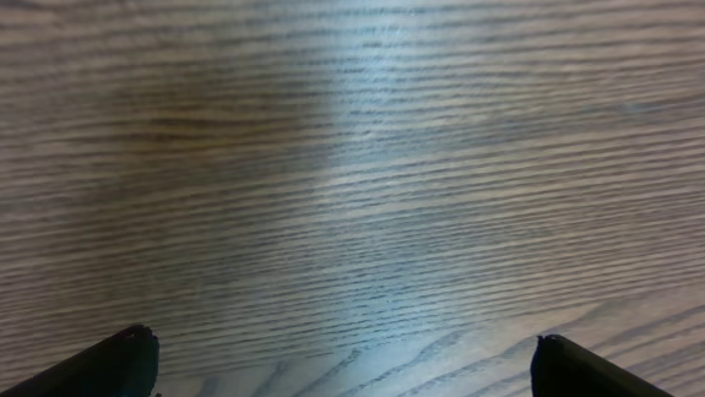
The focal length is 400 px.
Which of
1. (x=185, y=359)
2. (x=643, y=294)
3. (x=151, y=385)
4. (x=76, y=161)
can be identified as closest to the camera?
(x=151, y=385)

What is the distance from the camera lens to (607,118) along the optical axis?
16.5 centimetres

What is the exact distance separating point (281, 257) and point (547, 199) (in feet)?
0.38

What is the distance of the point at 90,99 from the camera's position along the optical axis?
138 mm

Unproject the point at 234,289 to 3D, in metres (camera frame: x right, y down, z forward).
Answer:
(-0.048, 0.037, 0.160)

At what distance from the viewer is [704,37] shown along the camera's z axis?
16.3 cm

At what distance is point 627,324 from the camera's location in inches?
7.50

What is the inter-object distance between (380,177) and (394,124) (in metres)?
0.02

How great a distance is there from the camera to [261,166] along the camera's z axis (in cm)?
15.1

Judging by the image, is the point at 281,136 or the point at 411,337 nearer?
the point at 281,136

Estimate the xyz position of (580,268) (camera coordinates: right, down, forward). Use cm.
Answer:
(10.3, 3.2, 18.0)

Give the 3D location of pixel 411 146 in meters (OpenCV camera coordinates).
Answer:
(0.023, -0.020, 0.157)

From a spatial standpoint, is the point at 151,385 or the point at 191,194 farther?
the point at 191,194

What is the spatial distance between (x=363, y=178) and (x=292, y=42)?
0.184 ft

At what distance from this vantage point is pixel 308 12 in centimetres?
14.1

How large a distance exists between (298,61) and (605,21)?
120 mm

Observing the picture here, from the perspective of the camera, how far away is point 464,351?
18.1cm

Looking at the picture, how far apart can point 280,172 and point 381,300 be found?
0.07 m

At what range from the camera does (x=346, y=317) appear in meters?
0.17

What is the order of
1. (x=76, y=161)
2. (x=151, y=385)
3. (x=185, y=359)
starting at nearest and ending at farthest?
(x=151, y=385), (x=76, y=161), (x=185, y=359)

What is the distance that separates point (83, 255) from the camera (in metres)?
0.15

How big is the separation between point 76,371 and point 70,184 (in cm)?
10.0
